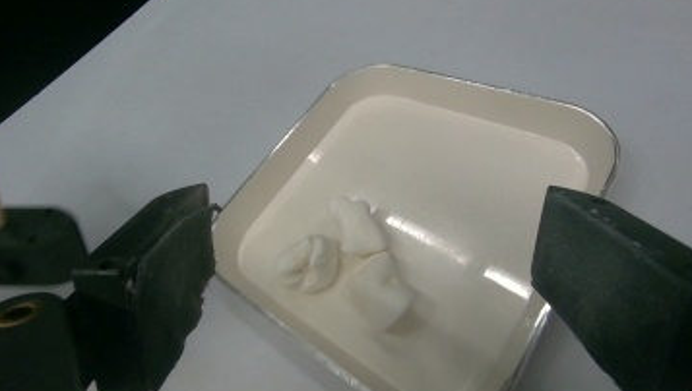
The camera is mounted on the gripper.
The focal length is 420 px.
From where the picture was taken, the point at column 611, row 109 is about 0.205 m away.
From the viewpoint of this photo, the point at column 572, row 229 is 0.083 m away.
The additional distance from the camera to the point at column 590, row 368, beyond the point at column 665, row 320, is 0.084 m.
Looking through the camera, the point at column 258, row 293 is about 0.200 m away.
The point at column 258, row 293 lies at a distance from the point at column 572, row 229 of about 0.150 m.
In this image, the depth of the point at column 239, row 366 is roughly 0.184 m.
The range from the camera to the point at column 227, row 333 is 0.195 m.
